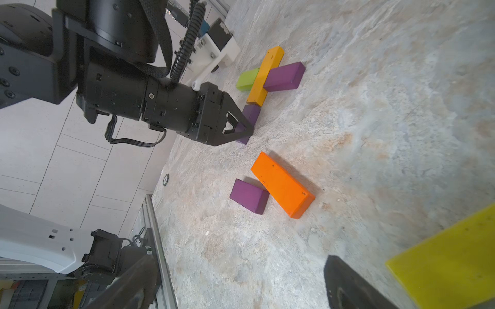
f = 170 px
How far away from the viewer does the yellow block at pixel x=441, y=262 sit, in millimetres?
96 mm
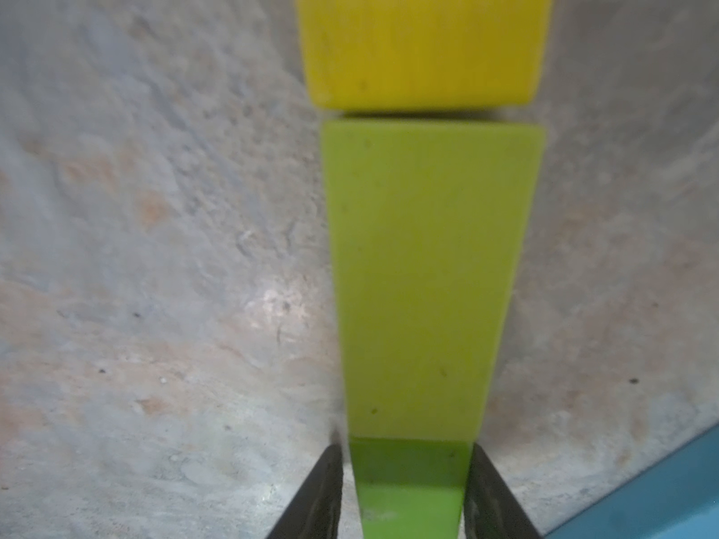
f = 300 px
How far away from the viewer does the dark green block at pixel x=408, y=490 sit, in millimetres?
80 mm
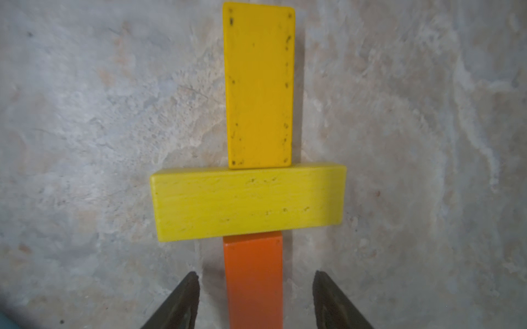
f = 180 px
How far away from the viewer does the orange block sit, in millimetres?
93 mm
